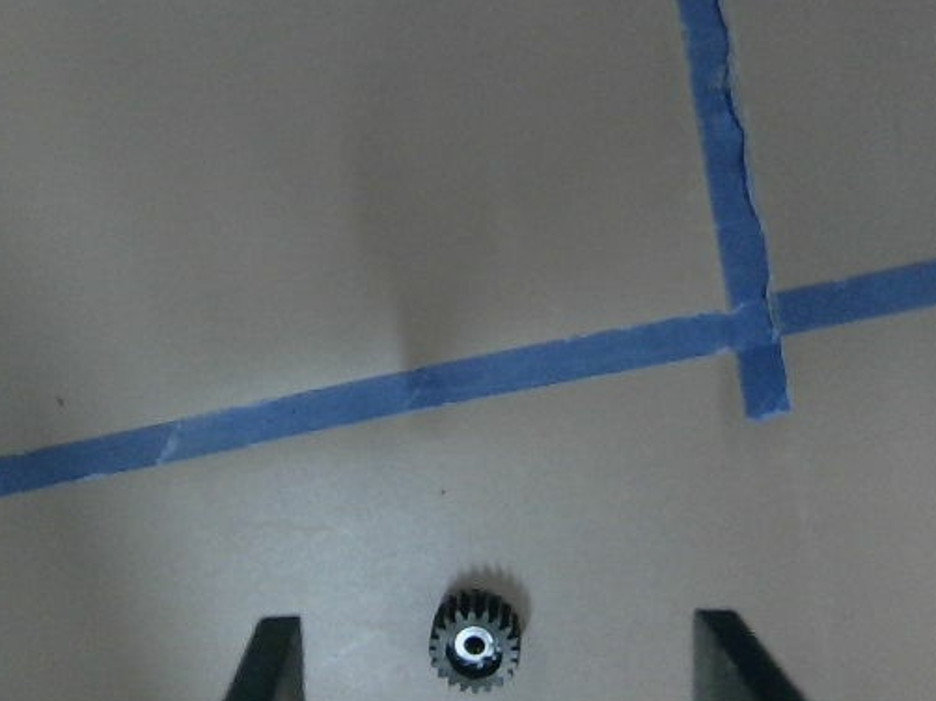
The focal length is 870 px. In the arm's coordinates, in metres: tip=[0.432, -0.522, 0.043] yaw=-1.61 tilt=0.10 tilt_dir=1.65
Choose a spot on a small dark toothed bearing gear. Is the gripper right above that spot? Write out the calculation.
Small dark toothed bearing gear: at (474, 629)
Going straight down, the gripper lands at: (501, 551)
Error right in the picture ≈ -0.007 m
Error up in the picture ≈ -0.018 m
Picture right, in the arm's axes = (cos(yaw), sin(yaw)) = (cos(-1.61), sin(-1.61)) = (-0.039, -0.999)
Picture up, in the arm's axes = (-sin(yaw), cos(yaw)) = (0.999, -0.039)
Move = error right × picture right + error up × picture up = -0.007 × (-0.039, -0.999) + (-0.018) × (0.999, -0.039) = (-0.018, 0.008) m
New position = tip + move = (0.432, -0.522) + (-0.018, 0.008) = (0.414, -0.514) m
Distance to move = √((-0.018)² + 0.008²) = 0.01970 m
Lined up (within 0.02 m)? 0.01970 < 0.02, so yes
